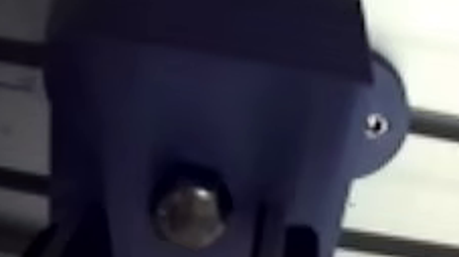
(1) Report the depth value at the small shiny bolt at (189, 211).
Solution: 17.8cm
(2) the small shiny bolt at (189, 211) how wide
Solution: 1.7cm
